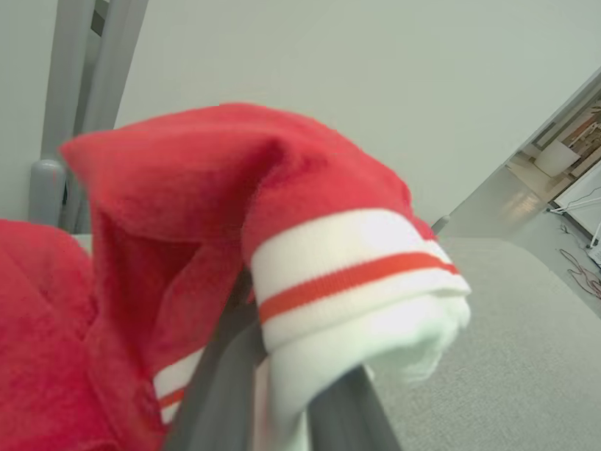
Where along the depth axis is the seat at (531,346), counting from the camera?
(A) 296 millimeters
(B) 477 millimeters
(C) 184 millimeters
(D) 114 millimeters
(B)
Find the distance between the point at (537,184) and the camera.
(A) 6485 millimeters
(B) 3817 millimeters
(B)
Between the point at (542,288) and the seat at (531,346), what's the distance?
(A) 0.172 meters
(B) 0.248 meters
(B)
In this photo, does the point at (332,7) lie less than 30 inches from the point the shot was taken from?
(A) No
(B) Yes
(B)
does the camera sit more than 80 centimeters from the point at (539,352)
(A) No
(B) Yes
(A)
